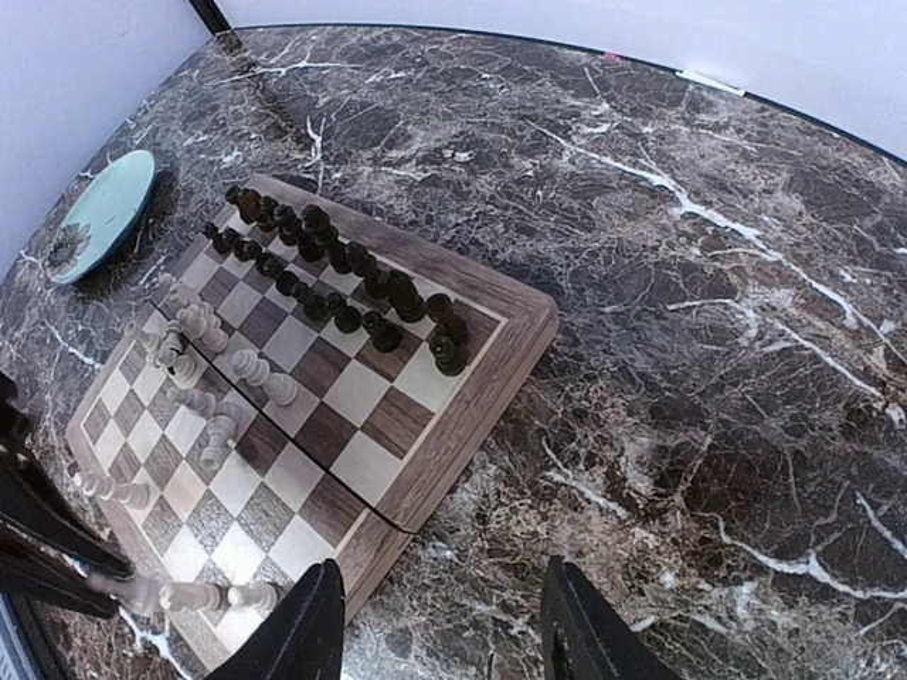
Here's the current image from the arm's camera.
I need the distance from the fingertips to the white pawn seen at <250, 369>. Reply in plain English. 224 mm away.
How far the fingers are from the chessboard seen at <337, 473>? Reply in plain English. 162 mm, roughly.
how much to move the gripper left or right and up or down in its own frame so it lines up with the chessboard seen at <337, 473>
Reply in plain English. Move 54 mm left and 81 mm down.
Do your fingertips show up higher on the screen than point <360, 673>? Yes.
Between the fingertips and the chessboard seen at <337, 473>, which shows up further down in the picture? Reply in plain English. In the picture, the fingertips appear further down.
